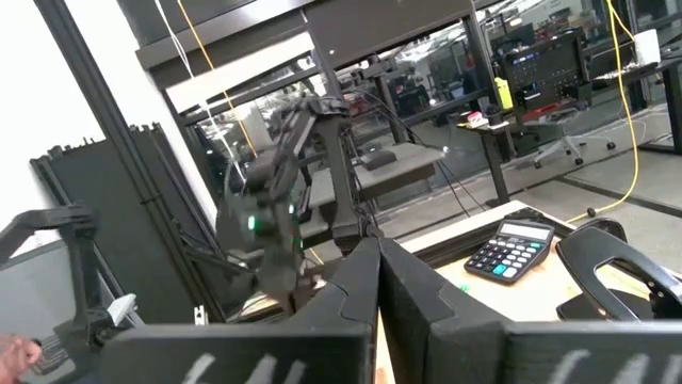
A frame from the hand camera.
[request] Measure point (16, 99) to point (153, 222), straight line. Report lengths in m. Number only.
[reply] 3.08
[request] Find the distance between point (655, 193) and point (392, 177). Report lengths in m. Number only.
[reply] 2.23
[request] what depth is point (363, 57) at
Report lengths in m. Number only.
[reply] 3.47
